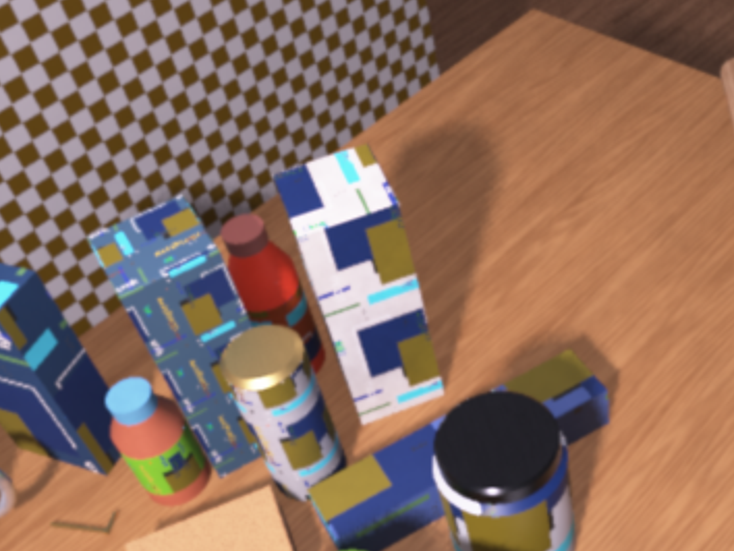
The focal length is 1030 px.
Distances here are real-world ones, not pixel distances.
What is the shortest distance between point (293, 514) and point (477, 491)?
0.199 meters

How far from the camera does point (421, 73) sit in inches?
52.31

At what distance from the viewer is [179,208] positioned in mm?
676

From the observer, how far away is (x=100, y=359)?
87.1 centimetres

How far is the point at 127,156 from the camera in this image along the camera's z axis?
1085 mm

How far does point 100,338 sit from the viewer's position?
2.915 feet

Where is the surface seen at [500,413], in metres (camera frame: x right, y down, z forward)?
(0.078, 0.081, 0.598)

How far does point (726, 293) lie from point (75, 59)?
0.623 metres

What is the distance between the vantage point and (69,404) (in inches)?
28.83

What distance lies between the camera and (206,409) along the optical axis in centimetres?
71.0

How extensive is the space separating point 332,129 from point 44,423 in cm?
60.8

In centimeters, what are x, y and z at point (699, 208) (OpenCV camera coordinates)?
(28.1, -5.8, 85.7)

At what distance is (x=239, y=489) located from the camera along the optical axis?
74.7cm
